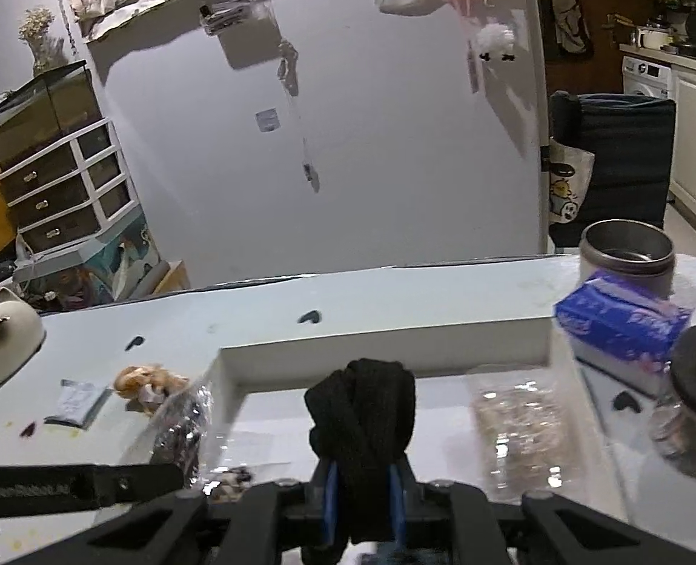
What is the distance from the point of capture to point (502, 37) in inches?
33.78

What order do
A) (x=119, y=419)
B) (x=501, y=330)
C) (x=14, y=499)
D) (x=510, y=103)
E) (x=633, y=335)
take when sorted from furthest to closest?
(x=510, y=103)
(x=119, y=419)
(x=501, y=330)
(x=633, y=335)
(x=14, y=499)

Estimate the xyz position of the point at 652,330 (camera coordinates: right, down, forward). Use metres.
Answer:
(0.254, 0.031, 0.313)

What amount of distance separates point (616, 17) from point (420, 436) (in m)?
3.219

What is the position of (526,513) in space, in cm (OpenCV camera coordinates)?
(3.6, 4.5, 7.6)

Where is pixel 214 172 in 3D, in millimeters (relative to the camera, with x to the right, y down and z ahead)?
(-377, -318, 1218)

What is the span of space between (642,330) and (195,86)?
115.4cm

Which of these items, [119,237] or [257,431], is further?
[119,237]

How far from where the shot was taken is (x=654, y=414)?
0.296 meters

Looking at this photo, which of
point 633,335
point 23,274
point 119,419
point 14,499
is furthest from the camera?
point 23,274

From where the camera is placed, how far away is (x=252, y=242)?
4.322ft

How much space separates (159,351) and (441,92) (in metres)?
0.855

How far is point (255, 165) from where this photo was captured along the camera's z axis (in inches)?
46.94

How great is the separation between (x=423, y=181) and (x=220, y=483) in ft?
3.170

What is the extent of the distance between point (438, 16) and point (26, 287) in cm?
132.7

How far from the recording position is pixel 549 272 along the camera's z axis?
51.1 cm

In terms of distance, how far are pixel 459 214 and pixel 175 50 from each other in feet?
2.901

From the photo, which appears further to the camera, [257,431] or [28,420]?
[28,420]

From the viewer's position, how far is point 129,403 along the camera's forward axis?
47.2cm

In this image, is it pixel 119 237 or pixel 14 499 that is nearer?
pixel 14 499

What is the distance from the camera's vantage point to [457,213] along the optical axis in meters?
1.170

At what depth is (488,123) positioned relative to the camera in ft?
3.373

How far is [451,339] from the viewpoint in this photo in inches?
15.46
